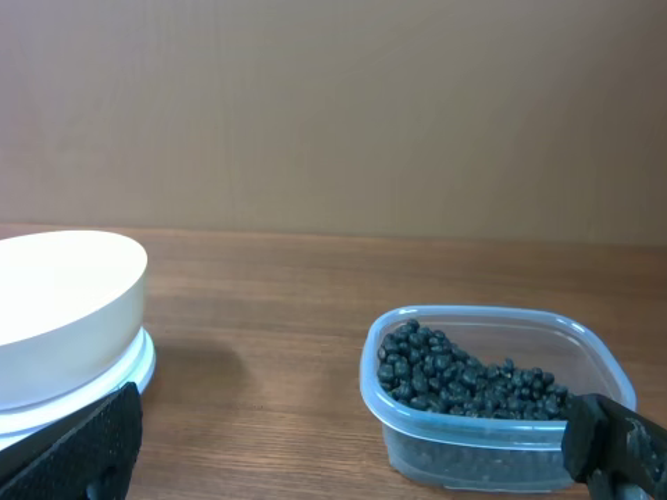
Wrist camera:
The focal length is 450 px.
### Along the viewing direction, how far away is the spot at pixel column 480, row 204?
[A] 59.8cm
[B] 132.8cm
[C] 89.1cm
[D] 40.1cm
[A]

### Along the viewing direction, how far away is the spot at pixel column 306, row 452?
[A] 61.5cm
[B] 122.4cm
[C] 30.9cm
[C]

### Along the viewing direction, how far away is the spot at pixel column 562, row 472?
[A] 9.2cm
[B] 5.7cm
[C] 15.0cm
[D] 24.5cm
[D]

